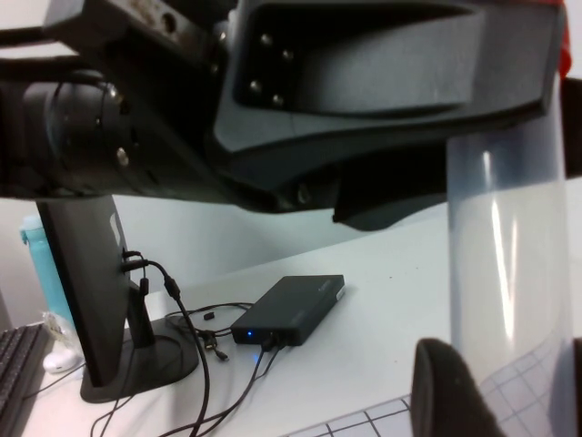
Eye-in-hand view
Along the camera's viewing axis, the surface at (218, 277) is 1.36 m out.
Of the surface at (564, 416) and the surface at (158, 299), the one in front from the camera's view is the surface at (564, 416).
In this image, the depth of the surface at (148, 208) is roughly 1.28 m.
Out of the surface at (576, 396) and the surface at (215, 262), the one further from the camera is the surface at (215, 262).
